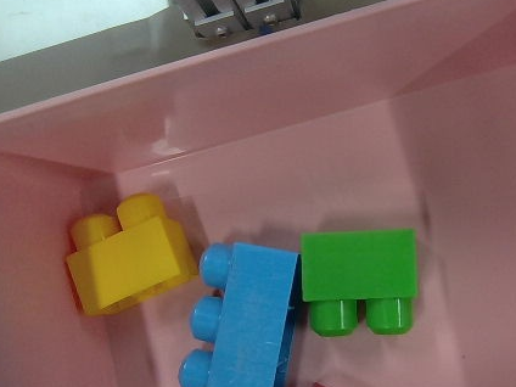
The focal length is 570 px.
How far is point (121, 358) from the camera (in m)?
0.359
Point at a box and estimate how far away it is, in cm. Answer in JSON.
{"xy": [478, 111], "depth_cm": 34.3}
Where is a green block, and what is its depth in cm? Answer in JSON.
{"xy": [349, 268], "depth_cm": 30.9}
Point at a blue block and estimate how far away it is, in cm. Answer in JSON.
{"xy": [239, 377], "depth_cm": 31.5}
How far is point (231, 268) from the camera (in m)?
0.320
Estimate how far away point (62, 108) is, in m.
0.269
